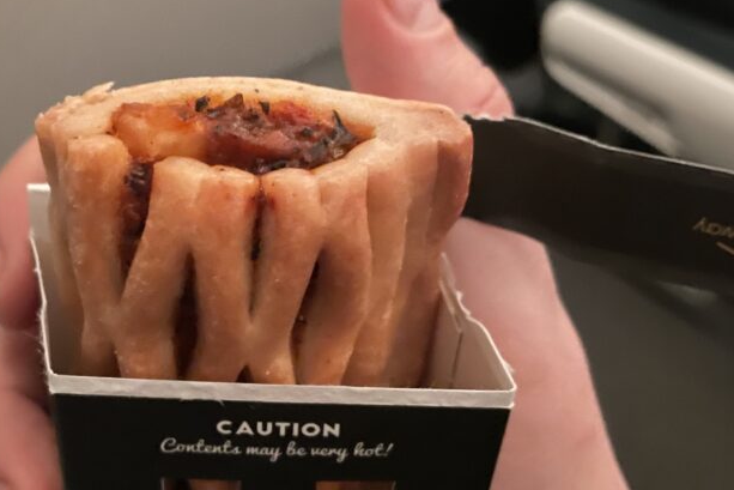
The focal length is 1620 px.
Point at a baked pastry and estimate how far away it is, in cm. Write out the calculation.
Pixel: (254, 229)
Edge pixels: (52, 218), (444, 236)
Size in pixels = sqrt((444 - 52)^2 + (236 - 218)^2) = 392 px
Physical size: about 5.8 cm
Distance = focal length * physical size / size in pixels = 1620 * 5.8 / 392 = 24.0 cm
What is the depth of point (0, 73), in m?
0.38
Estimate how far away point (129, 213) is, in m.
0.23
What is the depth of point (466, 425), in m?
0.24
